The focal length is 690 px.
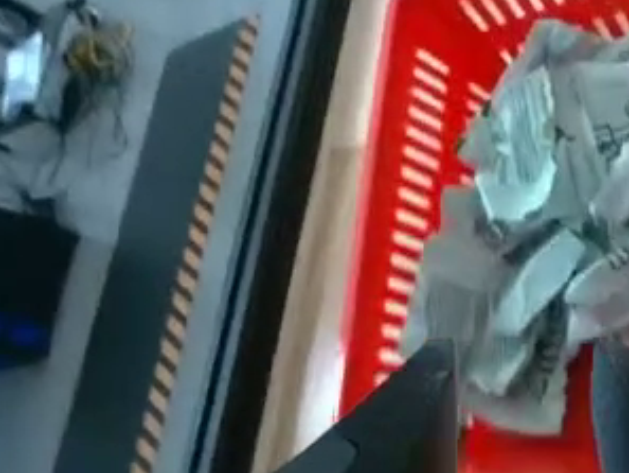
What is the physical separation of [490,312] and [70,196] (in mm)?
2657

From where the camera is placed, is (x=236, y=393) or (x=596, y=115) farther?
(x=236, y=393)

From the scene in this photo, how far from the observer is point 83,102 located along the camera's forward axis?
2.888 m

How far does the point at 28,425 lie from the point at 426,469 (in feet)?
8.226

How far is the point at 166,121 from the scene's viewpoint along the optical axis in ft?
7.657

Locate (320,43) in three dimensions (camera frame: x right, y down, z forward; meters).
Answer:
(0.004, -0.090, 0.330)

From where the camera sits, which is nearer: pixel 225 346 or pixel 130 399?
pixel 225 346

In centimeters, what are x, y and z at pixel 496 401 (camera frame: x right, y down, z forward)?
(5.1, 4.6, 18.6)

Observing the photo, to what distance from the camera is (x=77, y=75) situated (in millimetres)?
2914

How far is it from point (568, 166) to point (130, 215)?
2206 millimetres

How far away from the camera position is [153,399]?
1882 millimetres

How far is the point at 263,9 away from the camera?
216.3cm

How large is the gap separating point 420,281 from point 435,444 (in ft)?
0.389

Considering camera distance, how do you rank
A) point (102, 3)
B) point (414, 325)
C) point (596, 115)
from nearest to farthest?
point (596, 115) < point (414, 325) < point (102, 3)

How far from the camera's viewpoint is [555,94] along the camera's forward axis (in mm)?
204

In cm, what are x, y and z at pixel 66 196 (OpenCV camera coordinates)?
(-86.7, -14.3, 271.5)

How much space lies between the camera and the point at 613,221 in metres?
0.159

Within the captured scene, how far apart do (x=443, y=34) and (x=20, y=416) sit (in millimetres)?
2464

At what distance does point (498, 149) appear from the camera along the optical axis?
19.3 centimetres

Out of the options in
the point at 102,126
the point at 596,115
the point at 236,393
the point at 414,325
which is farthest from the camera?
the point at 102,126

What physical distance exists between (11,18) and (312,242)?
331.1 cm

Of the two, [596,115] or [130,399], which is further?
[130,399]

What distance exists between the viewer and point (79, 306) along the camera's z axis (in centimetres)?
235.4
